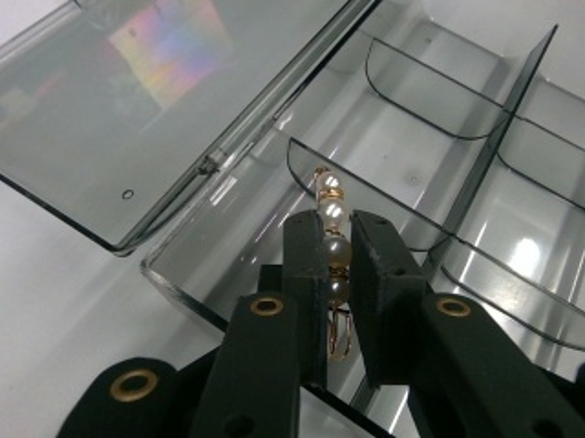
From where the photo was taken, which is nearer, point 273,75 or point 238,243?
point 238,243

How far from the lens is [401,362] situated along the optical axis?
67 millimetres

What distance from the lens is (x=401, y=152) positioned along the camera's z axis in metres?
0.162

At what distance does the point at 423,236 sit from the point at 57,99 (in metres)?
0.153

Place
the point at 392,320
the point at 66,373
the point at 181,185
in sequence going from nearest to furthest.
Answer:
the point at 392,320
the point at 181,185
the point at 66,373

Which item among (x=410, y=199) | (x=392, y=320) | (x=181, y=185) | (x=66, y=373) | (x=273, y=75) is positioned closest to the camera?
(x=392, y=320)

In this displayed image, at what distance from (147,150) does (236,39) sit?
0.070 metres

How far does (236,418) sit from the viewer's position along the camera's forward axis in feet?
0.147

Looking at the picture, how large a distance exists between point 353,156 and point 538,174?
0.079 metres

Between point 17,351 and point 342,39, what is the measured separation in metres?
0.139

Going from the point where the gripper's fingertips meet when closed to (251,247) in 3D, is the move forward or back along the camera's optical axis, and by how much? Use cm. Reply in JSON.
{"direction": "forward", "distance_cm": 2.7}

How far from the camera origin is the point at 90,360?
0.122m

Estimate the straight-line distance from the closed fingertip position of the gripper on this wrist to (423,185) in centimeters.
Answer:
6.2

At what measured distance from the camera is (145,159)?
0.152 metres

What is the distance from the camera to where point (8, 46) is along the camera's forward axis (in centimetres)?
17.0

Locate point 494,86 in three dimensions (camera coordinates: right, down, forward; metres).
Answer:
(0.094, -0.062, 0.181)

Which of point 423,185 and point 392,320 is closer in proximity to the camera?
point 392,320

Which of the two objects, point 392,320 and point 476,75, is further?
point 476,75

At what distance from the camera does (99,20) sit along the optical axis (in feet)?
0.589

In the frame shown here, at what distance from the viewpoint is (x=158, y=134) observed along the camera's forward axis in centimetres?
15.7

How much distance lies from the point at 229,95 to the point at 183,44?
3.6 cm

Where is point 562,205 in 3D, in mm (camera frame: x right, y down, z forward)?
(110, -6, 159)

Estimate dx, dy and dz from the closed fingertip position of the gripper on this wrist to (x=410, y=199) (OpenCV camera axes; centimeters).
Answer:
(3.4, -1.5, 4.0)

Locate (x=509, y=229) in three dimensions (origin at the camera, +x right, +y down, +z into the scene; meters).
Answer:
(0.084, 0.004, 0.152)

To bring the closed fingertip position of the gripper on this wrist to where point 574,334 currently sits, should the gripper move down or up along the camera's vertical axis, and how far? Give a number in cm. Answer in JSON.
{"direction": "down", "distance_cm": 3.4}

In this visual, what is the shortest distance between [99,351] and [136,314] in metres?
0.015

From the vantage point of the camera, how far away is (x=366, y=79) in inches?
6.92
